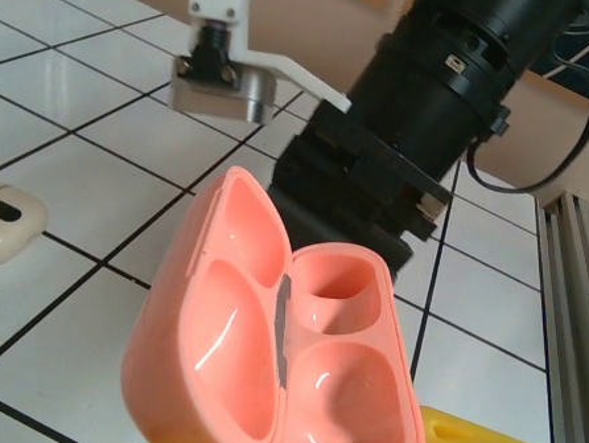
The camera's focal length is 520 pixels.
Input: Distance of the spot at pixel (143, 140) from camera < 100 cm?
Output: Yes.
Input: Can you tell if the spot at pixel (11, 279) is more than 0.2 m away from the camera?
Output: Yes.
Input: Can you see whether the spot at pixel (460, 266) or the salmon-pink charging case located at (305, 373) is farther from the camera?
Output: The spot at pixel (460, 266).
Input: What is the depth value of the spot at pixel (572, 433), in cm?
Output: Roughly 32.8 cm.
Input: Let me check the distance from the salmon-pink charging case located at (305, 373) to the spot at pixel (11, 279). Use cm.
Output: Roughly 26.2 cm.
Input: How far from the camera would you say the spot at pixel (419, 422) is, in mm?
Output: Roughly 69 mm.
